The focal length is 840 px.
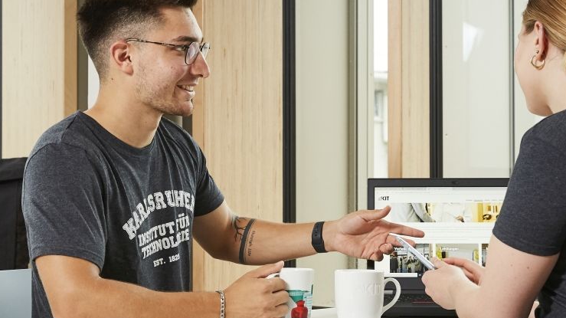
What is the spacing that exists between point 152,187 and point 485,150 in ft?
4.16

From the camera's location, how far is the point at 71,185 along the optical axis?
5.18 feet

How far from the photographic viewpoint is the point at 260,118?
3188 millimetres

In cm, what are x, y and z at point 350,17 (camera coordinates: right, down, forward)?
(25, -53, 319)

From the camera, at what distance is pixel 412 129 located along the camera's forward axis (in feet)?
8.98

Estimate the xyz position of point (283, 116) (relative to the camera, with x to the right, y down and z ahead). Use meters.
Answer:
(0.00, -0.16, 3.19)

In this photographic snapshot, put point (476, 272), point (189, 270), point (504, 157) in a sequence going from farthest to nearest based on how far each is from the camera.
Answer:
point (504, 157)
point (189, 270)
point (476, 272)

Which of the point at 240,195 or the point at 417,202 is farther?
the point at 240,195

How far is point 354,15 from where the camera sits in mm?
3183

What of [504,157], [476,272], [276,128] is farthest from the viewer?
[276,128]

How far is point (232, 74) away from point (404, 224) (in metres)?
1.40

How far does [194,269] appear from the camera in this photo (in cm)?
322

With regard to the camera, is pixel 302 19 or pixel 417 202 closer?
pixel 417 202

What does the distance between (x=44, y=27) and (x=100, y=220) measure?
2.04 metres

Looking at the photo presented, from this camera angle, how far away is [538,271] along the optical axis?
120cm

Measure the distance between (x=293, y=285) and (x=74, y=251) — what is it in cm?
40

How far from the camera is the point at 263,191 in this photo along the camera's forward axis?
317 centimetres

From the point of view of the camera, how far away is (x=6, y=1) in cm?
348

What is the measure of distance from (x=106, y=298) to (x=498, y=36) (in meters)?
1.68

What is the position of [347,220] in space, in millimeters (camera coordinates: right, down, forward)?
(142, 135, 1858)

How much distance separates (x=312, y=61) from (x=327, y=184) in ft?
1.54

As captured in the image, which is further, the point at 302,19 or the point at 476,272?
the point at 302,19

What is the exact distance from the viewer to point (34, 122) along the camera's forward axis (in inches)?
135
